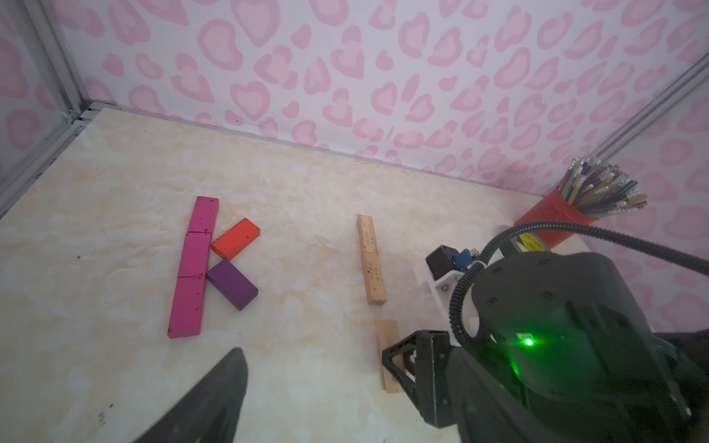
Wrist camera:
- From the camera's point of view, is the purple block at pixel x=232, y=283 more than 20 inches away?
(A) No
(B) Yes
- (A) No
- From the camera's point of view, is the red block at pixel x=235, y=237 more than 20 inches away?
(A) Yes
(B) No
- (B) No
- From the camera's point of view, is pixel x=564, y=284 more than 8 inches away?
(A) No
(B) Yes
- (A) No
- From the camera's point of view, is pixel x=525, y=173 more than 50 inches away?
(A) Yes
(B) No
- (B) No
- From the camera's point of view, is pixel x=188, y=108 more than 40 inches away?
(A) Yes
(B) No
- (B) No
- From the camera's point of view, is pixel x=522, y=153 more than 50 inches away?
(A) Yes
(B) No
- (B) No
